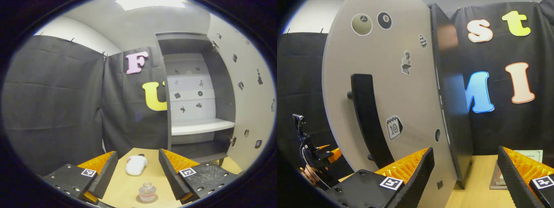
the spot at pixel (450, 85) depth - 44.6 cm
depth of the spot at pixel (533, 49) - 49.5 cm
the spot at pixel (519, 158) distance to camera - 8.6 cm
the spot at pixel (511, 34) depth estimate - 57.3 cm
the spot at pixel (452, 61) distance from lens - 48.3 cm
sensor-to-spot at pixel (462, 32) distance - 76.8 cm
